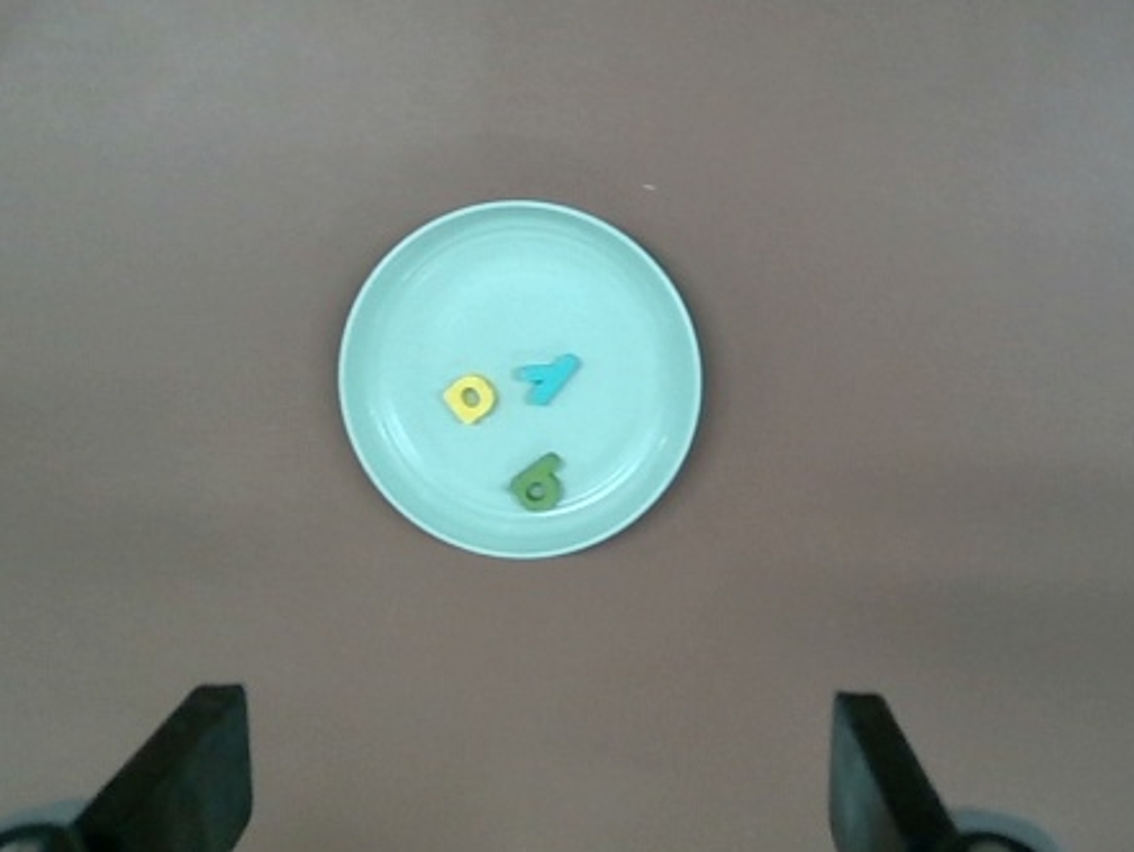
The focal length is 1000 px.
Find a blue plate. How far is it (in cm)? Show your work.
Position in the image: (532, 298)
Opposite edges: (339, 381), (701, 381)
Span in pixels = 701 - 339 = 362 px
Physical span ≈ 20.0 cm
Depth = focal length * physical span / span in pixels = 1000 * 20.0 / 362 = 55.2 cm
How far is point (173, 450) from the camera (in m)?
0.584
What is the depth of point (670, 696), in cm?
59.1
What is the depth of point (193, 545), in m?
0.592
